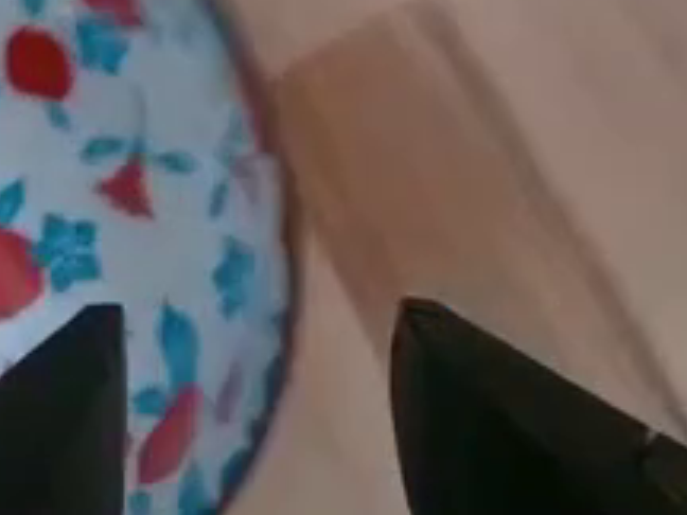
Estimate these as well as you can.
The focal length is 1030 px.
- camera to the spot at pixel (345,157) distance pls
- 18.5 cm
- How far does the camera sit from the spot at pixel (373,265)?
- 18.8 cm
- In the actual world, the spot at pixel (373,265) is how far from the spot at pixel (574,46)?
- 5.0 cm
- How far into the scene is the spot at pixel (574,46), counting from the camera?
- 17.3 cm
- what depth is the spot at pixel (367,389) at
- 19.3 cm
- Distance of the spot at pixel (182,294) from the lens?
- 18.1 cm
